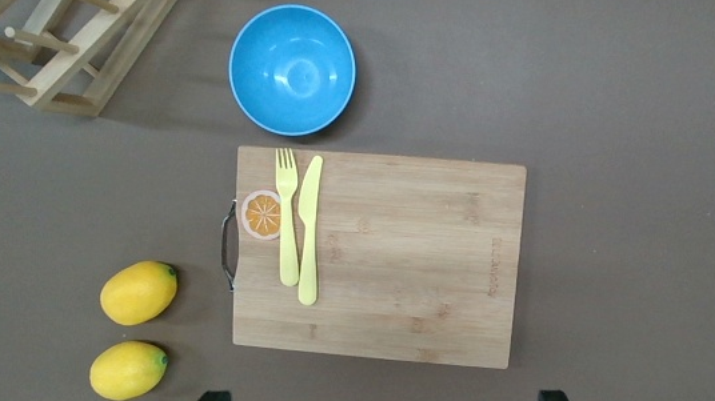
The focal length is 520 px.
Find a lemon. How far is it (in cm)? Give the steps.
Position in the image: (139, 292)
Edges: (128, 268), (153, 318)
Size in pixels = sqrt((153 - 128)^2 + (318 - 268)^2) = 56 px
Actual size ≈ 6.4 cm
Depth = focal length * actual size / size in pixels = 520 * 6.4 / 56 = 59.4 cm
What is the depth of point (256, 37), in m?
0.553
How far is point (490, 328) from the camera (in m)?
0.593
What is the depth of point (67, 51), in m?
0.518
